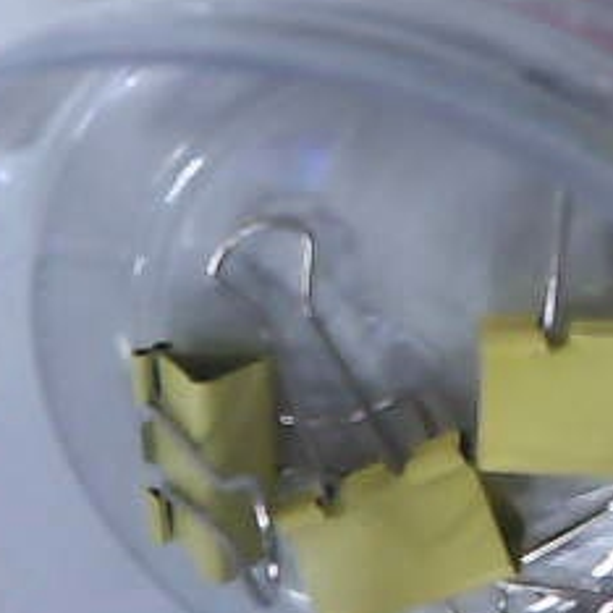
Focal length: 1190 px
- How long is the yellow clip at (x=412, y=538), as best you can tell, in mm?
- 25 millimeters
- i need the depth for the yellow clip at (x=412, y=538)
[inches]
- 5.5 inches
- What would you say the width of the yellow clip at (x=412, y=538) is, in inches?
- 0.7 inches
